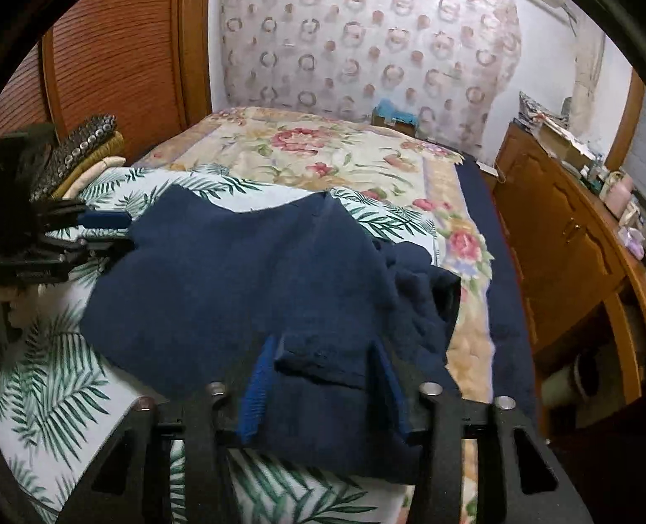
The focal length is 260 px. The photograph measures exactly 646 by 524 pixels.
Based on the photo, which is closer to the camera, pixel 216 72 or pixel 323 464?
pixel 323 464

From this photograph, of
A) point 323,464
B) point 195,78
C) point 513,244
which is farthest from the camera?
point 513,244

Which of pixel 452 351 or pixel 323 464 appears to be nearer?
pixel 323 464

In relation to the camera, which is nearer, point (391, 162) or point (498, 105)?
point (391, 162)

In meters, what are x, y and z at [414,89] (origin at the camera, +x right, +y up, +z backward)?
(0.699, 1.336, -1.579)

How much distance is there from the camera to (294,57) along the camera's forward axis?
158.6cm

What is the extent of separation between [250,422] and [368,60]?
2.177m

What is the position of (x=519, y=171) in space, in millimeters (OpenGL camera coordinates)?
(1341, 641, -1319)

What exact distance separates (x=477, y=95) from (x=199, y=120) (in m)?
1.970

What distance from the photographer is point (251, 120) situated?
125.4cm

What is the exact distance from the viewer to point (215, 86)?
5.727ft

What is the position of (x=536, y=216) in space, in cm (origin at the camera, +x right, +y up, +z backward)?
(121.9, 28.0, -109.6)

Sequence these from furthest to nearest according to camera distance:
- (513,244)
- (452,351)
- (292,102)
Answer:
1. (292,102)
2. (513,244)
3. (452,351)

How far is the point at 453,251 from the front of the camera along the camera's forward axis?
735 millimetres

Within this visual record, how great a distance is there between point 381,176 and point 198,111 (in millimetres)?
1136

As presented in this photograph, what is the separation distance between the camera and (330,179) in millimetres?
911

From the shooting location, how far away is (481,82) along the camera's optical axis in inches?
52.24

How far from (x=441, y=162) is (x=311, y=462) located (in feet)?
4.443

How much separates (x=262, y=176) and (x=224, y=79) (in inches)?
69.65

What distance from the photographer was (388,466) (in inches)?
3.47

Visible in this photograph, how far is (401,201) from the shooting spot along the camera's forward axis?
2.875 feet

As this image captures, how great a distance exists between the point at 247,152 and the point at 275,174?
24.1cm

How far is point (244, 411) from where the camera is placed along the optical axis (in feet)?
0.210
